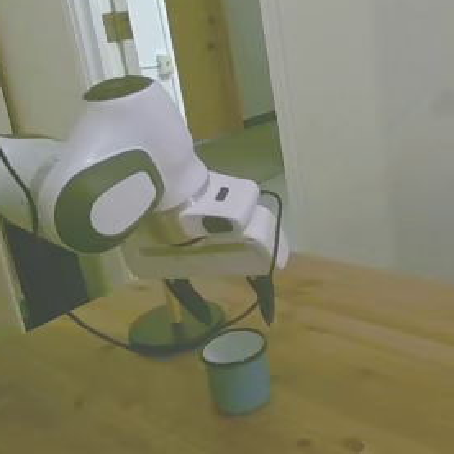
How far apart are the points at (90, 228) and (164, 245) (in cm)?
16.9
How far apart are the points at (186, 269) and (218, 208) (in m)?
0.122
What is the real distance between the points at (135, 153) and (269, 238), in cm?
17.6
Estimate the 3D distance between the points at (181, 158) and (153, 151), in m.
0.033
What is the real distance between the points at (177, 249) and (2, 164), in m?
0.208
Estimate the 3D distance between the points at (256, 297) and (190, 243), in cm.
11.6
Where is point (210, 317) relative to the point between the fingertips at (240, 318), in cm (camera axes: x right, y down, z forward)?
-3.9, 0.0, 0.9
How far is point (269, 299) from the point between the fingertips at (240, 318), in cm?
6.3
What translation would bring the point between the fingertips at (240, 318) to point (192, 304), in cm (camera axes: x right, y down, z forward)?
-5.7, -2.2, -1.6
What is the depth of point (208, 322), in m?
0.821
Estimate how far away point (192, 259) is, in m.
0.738
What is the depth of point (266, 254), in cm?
70.3
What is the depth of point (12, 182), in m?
0.615
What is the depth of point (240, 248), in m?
0.710
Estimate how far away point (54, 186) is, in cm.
57.1
